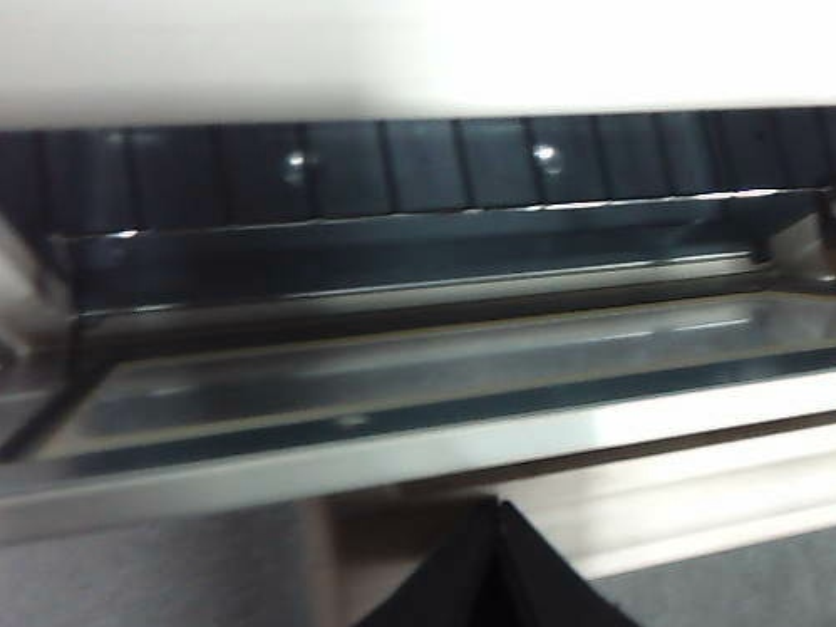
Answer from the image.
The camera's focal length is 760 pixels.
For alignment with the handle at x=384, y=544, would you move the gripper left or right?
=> left
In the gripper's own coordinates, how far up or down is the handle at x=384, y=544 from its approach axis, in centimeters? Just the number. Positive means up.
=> -2.4
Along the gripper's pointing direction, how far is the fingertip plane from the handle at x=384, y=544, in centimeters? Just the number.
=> 4.0
